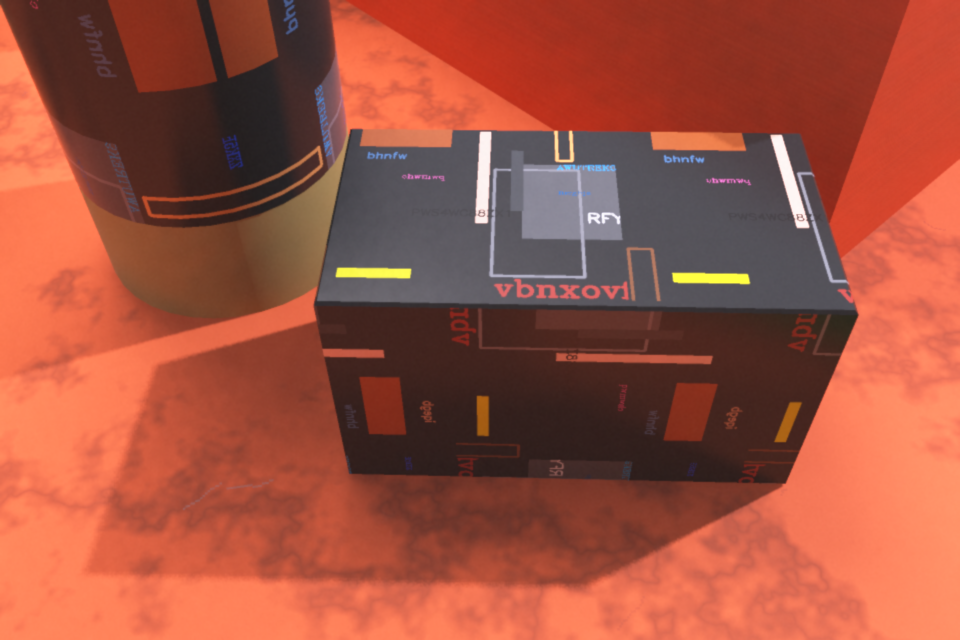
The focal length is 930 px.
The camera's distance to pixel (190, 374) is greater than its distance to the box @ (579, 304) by three inches.
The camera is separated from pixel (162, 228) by eleven inches.
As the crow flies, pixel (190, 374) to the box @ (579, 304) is five inches.
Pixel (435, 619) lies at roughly nine inches from the camera.
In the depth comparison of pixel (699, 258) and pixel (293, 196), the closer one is pixel (699, 258).
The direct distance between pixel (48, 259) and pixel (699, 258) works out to nine inches.
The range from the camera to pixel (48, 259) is thirteen inches.
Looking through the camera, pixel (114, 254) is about twelve inches away.
